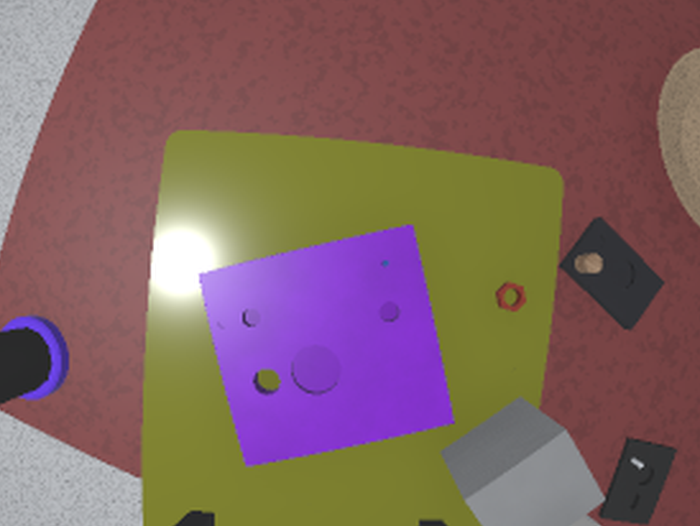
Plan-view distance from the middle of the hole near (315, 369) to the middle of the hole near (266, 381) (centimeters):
4.7
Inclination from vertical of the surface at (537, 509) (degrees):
90
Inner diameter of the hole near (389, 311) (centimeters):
1.8
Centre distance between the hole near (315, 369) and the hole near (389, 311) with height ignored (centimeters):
8.6
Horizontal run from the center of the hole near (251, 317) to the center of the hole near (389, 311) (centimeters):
12.7
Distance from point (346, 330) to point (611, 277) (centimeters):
27.3
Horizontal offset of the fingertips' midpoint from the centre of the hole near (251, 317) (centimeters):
9.1
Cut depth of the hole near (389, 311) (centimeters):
1.9
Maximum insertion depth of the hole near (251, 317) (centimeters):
1.5
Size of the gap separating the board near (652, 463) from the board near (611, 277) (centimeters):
11.9
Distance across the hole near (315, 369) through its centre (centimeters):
4.6
